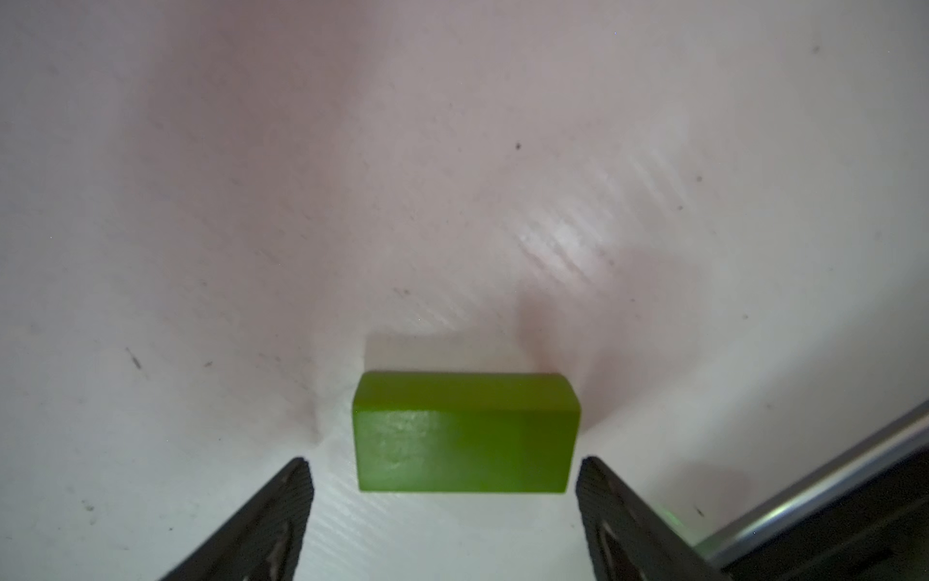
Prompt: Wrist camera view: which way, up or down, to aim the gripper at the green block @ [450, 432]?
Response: Nudge it up.

